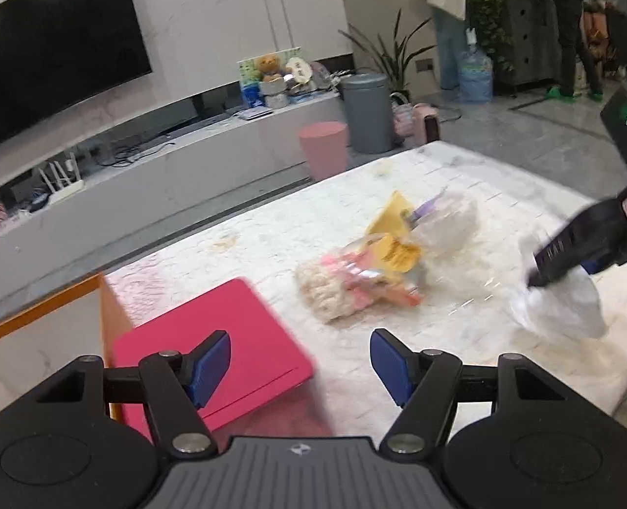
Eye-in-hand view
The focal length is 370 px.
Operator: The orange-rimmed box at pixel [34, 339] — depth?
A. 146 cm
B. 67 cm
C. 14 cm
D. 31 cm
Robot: D.
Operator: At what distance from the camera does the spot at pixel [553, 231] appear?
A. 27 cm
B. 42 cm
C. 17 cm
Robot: B.
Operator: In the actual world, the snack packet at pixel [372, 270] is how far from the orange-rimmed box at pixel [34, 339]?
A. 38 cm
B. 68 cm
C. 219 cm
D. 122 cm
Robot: A.
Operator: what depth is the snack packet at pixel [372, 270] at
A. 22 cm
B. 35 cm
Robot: B.
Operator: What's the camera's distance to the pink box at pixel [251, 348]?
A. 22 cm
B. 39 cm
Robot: A.
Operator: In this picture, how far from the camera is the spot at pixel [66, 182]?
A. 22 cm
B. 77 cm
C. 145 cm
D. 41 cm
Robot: C.
